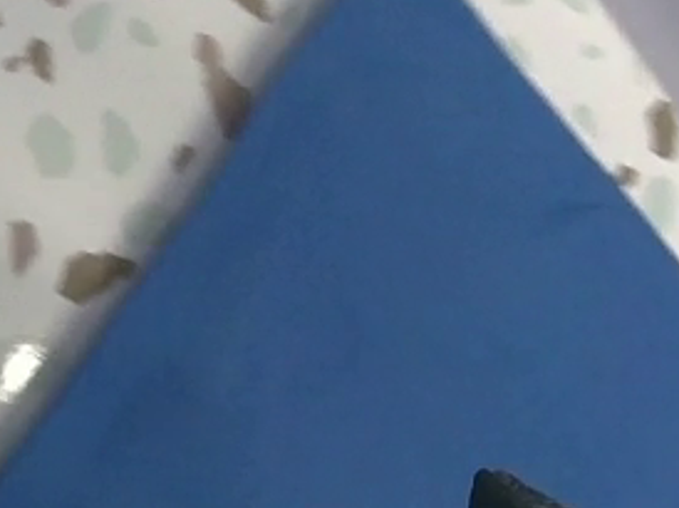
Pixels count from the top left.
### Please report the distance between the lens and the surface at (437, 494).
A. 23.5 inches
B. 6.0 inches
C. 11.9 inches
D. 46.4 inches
C

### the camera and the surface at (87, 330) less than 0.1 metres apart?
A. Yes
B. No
B

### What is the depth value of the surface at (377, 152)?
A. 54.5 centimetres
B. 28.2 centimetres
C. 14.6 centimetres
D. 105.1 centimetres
B

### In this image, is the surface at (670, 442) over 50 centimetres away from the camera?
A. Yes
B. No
B

